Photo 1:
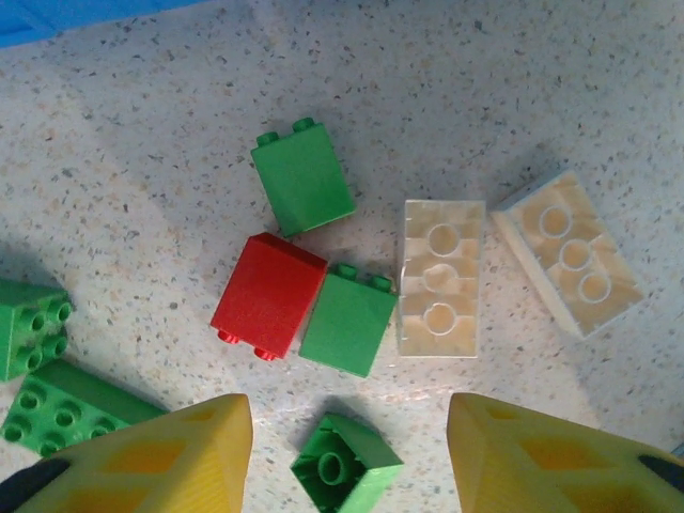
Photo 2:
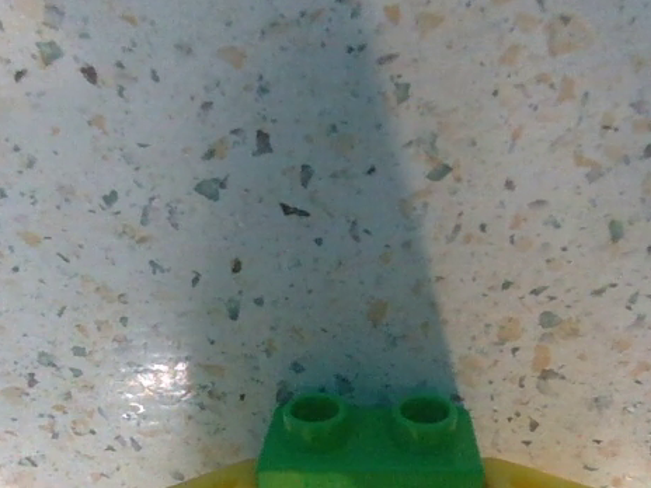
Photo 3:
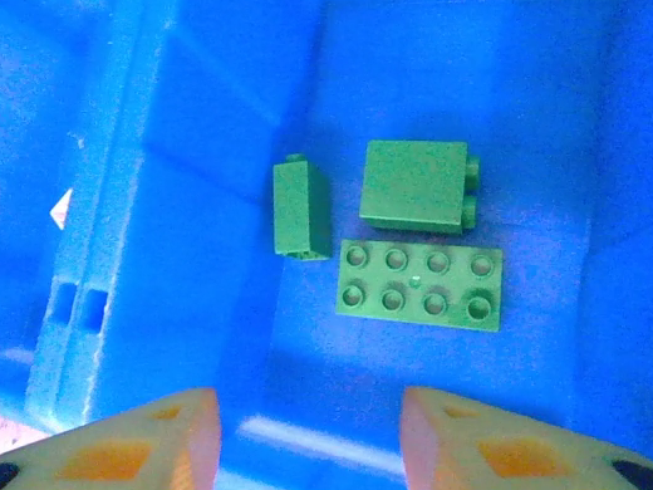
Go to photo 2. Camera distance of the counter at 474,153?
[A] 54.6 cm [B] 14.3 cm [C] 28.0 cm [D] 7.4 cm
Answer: D
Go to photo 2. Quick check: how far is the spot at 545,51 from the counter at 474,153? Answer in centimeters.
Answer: 1.5 cm.
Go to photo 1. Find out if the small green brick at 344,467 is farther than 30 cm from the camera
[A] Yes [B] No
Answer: B
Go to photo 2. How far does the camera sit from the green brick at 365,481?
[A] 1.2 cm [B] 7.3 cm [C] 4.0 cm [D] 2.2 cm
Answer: B
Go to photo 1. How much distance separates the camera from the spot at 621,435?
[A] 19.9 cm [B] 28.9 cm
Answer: A
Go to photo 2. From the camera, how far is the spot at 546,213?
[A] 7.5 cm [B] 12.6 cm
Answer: A
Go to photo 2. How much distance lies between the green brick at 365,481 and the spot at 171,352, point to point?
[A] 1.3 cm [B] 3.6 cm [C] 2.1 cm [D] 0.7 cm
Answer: B
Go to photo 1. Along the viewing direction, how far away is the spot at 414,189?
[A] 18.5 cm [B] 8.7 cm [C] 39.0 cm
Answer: A
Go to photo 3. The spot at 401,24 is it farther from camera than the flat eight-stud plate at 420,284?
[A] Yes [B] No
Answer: A
